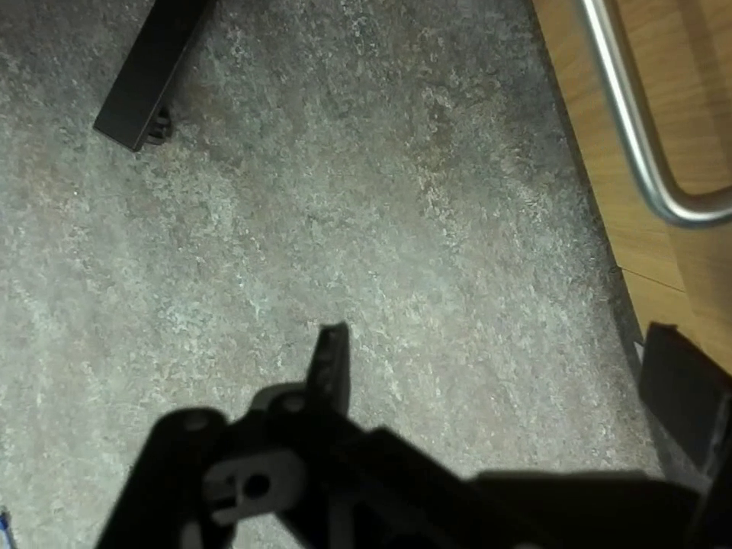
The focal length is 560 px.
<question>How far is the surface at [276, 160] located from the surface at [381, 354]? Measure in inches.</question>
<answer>13.9 in.</answer>
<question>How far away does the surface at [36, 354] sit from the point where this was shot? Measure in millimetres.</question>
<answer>969 mm.</answer>
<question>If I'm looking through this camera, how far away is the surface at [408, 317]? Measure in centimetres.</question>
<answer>90.1 cm.</answer>
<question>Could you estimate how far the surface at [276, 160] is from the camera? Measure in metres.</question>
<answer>0.887 m.</answer>
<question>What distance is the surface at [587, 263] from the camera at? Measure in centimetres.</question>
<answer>86.2 cm.</answer>
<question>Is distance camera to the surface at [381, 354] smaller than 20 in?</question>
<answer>No.</answer>
